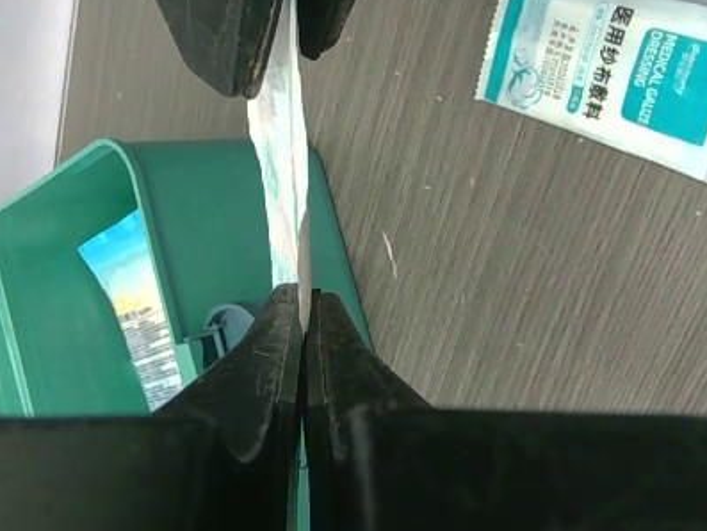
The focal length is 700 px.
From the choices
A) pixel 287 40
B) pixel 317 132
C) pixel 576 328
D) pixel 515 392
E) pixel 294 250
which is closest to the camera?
pixel 287 40

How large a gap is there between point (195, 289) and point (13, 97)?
35.0 cm

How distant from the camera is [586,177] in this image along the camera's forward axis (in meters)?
0.292

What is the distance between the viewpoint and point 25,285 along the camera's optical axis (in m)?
0.391

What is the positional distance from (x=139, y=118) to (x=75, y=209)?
0.345 feet

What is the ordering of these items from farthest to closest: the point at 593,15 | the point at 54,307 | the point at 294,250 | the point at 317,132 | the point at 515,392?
the point at 54,307, the point at 317,132, the point at 515,392, the point at 593,15, the point at 294,250

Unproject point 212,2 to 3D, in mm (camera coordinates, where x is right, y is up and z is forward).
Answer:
(-21, 40, 103)

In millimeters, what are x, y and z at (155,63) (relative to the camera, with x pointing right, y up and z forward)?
(-134, 137, 457)

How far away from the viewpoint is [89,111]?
518 mm

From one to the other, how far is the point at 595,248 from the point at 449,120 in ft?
0.289

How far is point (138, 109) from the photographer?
0.479 meters

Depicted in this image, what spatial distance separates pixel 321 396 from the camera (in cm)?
8.8

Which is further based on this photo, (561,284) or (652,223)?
(561,284)

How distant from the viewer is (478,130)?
31.8 centimetres

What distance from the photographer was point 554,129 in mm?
296

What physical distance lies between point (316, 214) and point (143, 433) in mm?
332

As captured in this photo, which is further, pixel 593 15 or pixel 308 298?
pixel 593 15

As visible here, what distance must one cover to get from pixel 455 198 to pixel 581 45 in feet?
0.301

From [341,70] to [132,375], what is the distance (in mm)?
226

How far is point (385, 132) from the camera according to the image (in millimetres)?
350

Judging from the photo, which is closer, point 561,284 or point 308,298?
point 308,298

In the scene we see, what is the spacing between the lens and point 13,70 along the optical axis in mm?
525

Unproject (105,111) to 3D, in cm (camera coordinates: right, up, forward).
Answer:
(-18.5, 11.5, 50.4)
